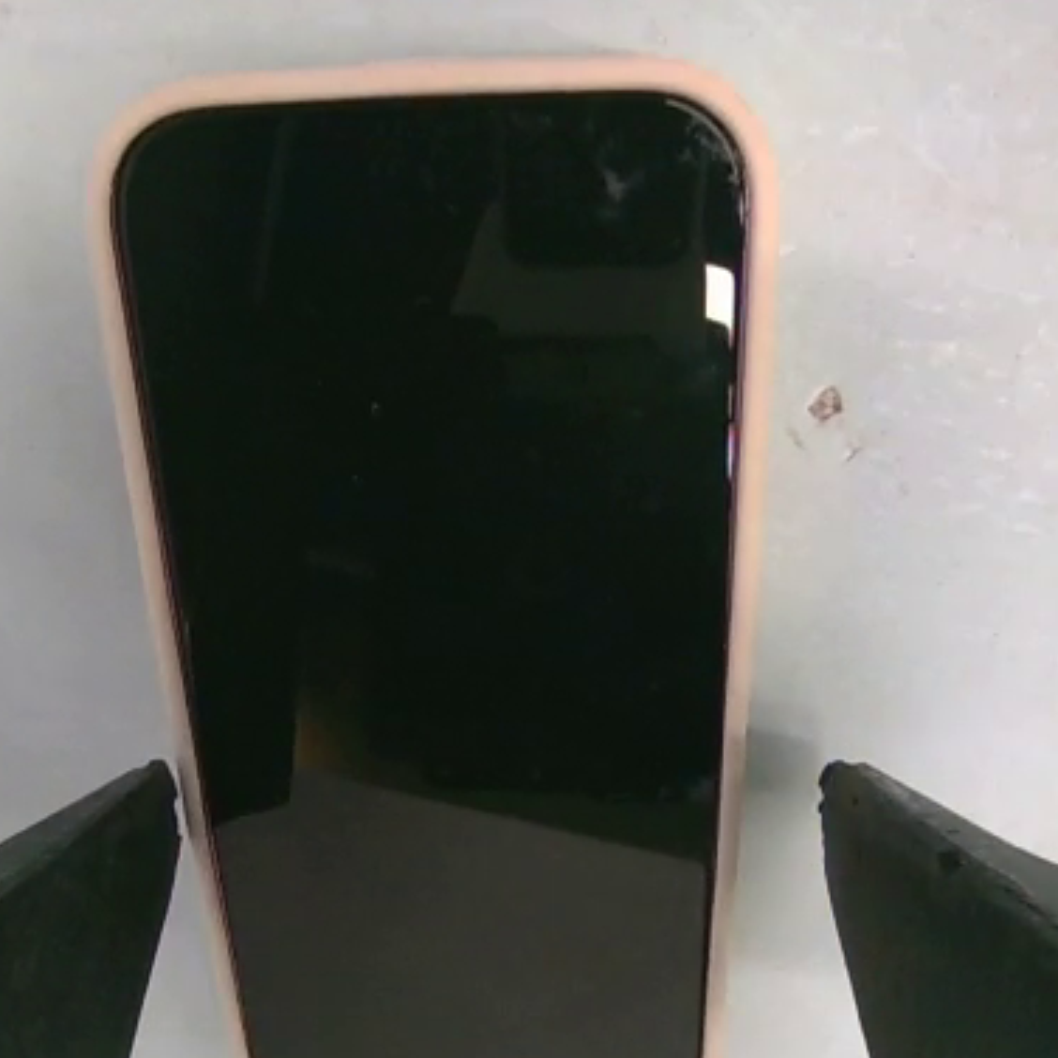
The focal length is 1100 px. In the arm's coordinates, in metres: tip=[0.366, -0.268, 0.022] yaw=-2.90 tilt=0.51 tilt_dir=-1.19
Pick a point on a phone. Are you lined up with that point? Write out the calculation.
Phone: pixel (437, 310)
Going straight down, the gripper lands at: (494, 795)
Error right in the picture ≈ -0.005 m
Error up in the picture ≈ 0.063 m
Picture right, in the arm's axes = (cos(yaw), sin(yaw)) = (cos(-2.90), sin(-2.90)) = (-0.971, -0.239)
Picture up, in the arm's axes = (-sin(yaw), cos(yaw)) = (0.239, -0.971)
Move = error right * picture right + error up * picture up = -0.005 * (-0.971, -0.239) + 0.063 * (0.239, -0.971) = (0.020, -0.060) m
Target = tip + move = (0.366, -0.268) + (0.020, -0.060) = (0.386, -0.328) m
Length of the move = sqrt(0.020^2 + (-0.060)^2) = 0.063 m
Lined up (within 0.02 m)? 0.063 >= 0.02, so no
